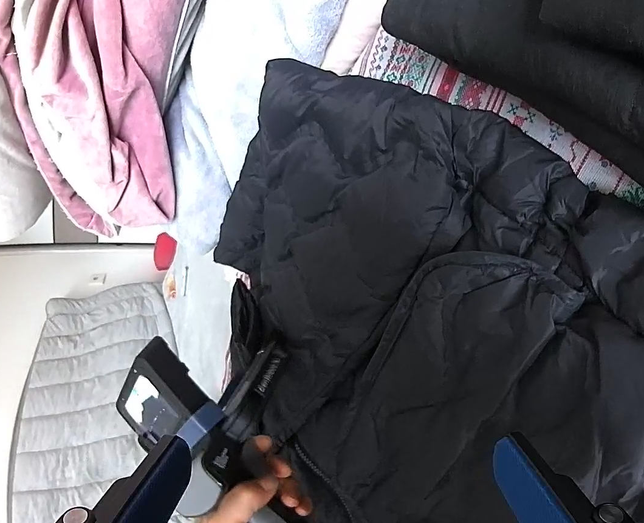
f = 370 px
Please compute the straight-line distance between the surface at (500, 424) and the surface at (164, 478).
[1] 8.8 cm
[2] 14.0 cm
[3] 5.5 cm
[2] 14.0 cm
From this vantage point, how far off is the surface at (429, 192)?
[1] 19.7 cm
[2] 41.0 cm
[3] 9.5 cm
[1] 19.7 cm
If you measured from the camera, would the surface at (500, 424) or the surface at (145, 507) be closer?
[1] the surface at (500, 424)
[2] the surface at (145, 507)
[2] the surface at (145, 507)
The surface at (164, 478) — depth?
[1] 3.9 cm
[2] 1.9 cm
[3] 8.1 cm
[3] 8.1 cm
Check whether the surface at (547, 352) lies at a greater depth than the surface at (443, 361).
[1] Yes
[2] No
[2] No
